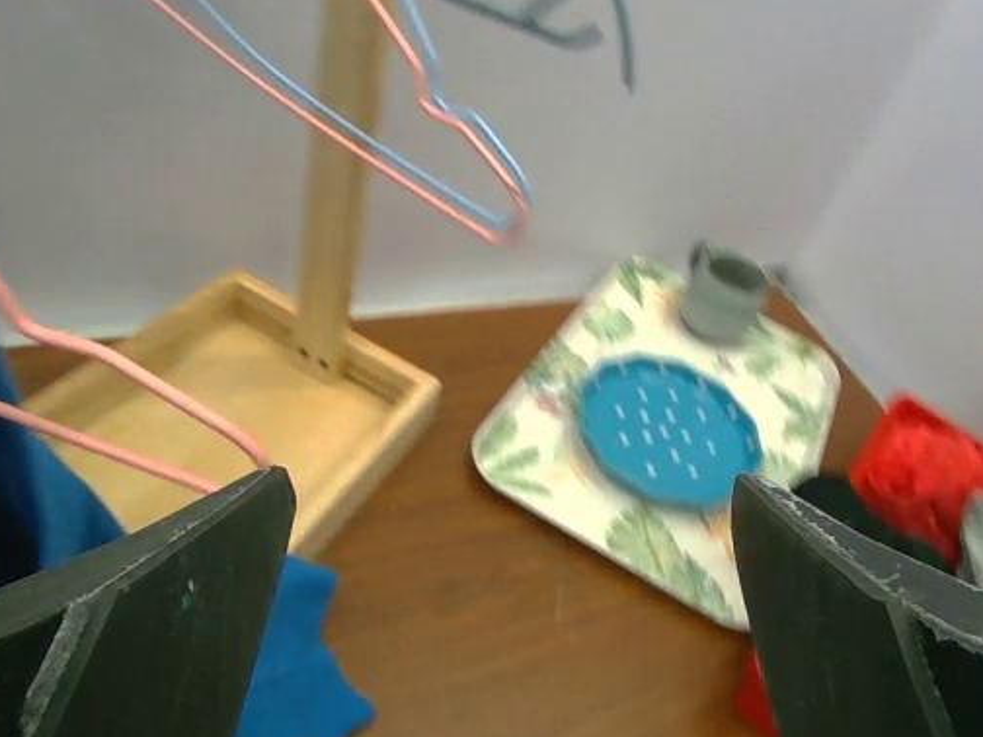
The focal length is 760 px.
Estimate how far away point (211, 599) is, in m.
0.11
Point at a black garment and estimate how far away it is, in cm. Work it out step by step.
Location: (831, 492)
Opposite edges: (810, 480), (949, 563)
Size in the image = √((949 − 810)² + (563 − 480)²) = 162 px
Actual size ≈ 14.0 cm
Depth = focal length × actual size ÷ size in the image = 760 × 14.0 ÷ 162 = 65.7 cm
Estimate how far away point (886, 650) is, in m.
0.08
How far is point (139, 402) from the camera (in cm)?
64.4
